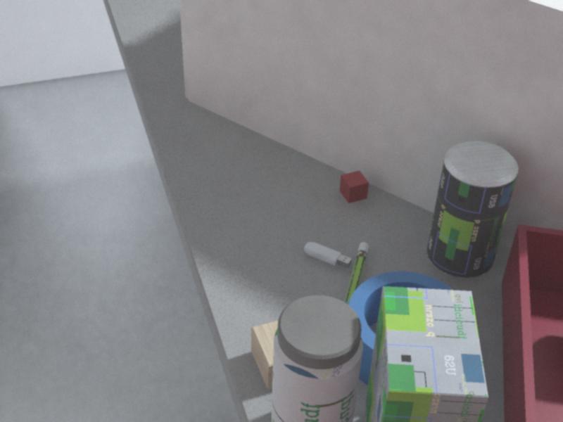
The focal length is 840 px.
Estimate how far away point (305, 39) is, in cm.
86.3
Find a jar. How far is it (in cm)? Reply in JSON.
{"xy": [316, 361], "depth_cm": 57.2}
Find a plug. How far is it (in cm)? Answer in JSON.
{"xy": [327, 254], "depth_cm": 81.9}
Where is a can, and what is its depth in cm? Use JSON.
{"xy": [471, 208], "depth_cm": 75.1}
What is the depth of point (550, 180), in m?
0.775
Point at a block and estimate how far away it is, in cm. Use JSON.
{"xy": [354, 186], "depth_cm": 88.0}
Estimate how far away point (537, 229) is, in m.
0.756
